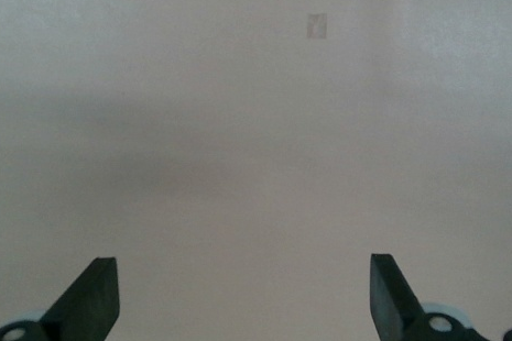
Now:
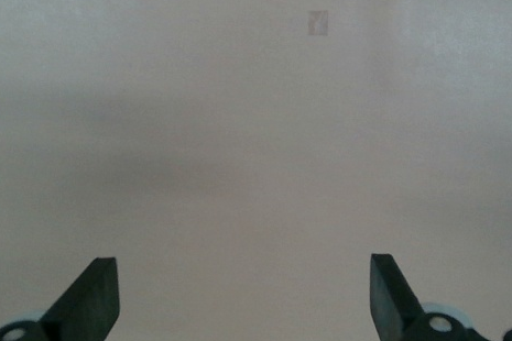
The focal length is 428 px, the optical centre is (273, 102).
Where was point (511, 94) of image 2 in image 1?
[509, 96]
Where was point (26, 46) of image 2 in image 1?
[26, 50]
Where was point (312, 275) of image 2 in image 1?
[311, 278]
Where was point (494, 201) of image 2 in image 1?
[493, 204]
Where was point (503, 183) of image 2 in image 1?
[502, 185]
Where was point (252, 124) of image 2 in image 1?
[251, 127]
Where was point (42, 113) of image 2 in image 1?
[41, 117]
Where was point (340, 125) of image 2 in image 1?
[339, 128]
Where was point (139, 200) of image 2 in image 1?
[138, 203]
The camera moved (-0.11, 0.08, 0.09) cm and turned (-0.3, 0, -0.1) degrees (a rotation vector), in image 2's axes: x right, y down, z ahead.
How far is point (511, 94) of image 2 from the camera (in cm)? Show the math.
In image 1: (509, 96)
Lens distortion: small
With the camera's turn undone = (509, 96) rotated by (0.3, 0, 0.1) degrees = (509, 94)
Disparity in x = 509 − 511 = -2 px, too small to triangulate
Estimated depth ≈ 51.9 cm
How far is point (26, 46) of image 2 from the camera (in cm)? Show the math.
In image 1: (26, 50)
Lens distortion: small
With the camera's turn undone = (26, 50) rotated by (0.3, 0, 0.1) degrees = (26, 47)
Disparity in y = 47 − 46 = 1 px, too small to triangulate
Estimated depth ≈ 52.8 cm
